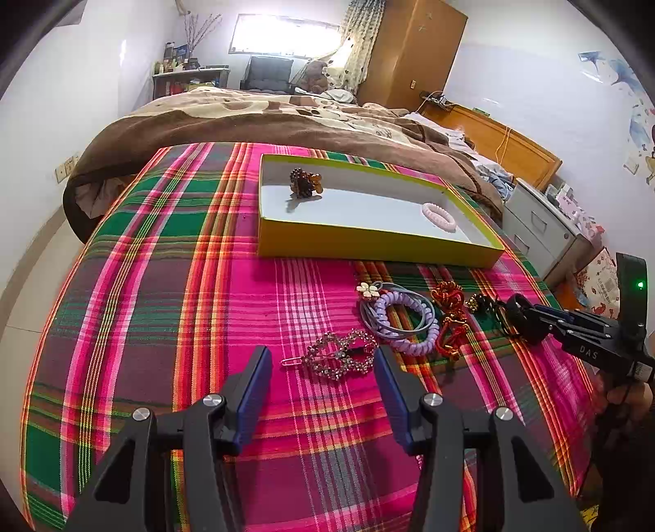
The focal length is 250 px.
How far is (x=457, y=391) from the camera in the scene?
5.76 inches

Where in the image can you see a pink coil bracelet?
[439, 217]

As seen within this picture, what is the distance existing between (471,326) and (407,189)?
224mm

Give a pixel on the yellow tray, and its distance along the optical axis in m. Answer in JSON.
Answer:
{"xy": [369, 246], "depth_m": 0.201}

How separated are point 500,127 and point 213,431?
2031 millimetres

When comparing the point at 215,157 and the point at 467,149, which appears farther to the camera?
the point at 467,149

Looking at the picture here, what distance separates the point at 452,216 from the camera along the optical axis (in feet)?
1.102

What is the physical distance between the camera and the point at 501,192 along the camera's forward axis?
0.979 m

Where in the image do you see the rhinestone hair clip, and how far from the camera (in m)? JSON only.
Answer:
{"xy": [338, 360], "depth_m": 0.141}

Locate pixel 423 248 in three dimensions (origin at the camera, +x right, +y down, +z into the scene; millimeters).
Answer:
(91, -35, 216)

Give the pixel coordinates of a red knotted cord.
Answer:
(450, 323)

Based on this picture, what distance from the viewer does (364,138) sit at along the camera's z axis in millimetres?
814

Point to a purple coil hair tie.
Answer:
[407,323]

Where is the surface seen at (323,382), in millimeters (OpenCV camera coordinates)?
(-1, 54, 134)

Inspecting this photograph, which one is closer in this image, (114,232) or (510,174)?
(114,232)

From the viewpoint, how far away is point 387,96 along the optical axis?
174.4cm

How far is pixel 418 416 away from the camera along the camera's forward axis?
71 mm

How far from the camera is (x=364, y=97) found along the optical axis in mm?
2144

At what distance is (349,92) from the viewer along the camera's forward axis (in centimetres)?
213.8

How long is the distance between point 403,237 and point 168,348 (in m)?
0.191

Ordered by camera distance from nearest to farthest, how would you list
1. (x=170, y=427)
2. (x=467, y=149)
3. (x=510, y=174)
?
(x=170, y=427) < (x=510, y=174) < (x=467, y=149)

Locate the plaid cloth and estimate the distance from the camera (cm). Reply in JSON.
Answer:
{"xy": [164, 287], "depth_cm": 14.8}

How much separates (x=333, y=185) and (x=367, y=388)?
0.821ft
